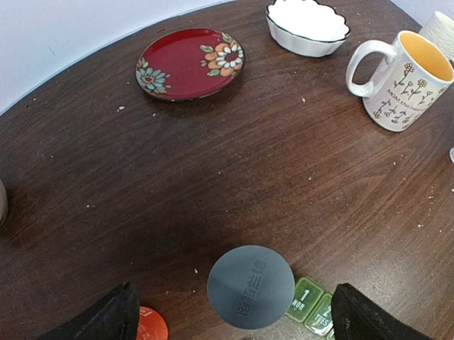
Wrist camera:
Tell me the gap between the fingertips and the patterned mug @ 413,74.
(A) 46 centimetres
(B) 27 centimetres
(B) 27 centimetres

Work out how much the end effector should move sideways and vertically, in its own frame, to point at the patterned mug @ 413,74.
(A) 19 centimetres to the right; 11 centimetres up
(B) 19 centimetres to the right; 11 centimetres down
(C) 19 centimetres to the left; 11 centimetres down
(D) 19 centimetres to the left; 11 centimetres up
(A) 19 centimetres to the right; 11 centimetres up

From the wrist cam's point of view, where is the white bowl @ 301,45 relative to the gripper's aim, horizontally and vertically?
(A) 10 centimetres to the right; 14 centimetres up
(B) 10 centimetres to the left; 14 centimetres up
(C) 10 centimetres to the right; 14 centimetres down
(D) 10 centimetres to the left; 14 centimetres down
(A) 10 centimetres to the right; 14 centimetres up

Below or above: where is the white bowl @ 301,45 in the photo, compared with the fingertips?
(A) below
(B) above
(B) above

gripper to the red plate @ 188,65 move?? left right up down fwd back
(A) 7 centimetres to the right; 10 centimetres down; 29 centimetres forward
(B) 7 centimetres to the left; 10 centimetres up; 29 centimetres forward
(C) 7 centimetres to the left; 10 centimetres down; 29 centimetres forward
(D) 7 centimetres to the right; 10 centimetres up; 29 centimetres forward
(B) 7 centimetres to the left; 10 centimetres up; 29 centimetres forward

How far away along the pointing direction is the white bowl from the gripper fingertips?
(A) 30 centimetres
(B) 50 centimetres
(A) 30 centimetres

